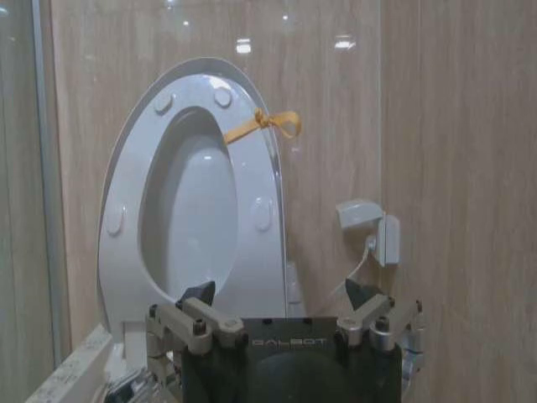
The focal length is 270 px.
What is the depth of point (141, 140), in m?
0.571
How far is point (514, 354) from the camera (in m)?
0.319
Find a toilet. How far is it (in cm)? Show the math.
Location: (193, 207)
Edge pixels: (100, 215), (282, 207)
Span in the image = √((282 - 100)² + (215 - 207)²) = 182 px
Actual span ≈ 37.2 cm
Distance from the camera = focal length × actual span / span in the image = 270 × 37.2 / 182 = 55.2 cm
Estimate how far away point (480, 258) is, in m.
0.380
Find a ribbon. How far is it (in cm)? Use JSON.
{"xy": [262, 121], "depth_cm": 54.0}
